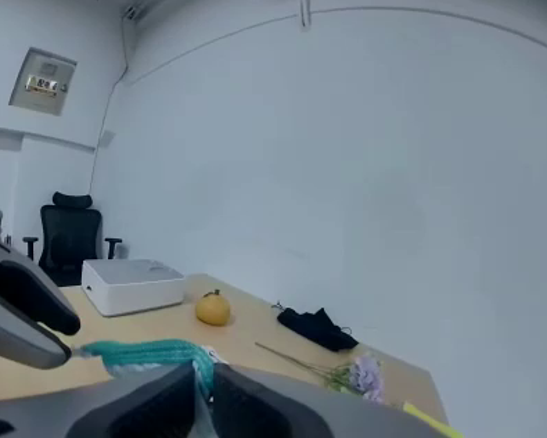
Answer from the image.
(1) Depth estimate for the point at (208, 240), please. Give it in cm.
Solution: 95.6 cm
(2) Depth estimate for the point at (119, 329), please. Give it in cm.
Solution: 31.6 cm
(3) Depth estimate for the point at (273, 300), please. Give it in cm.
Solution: 80.0 cm
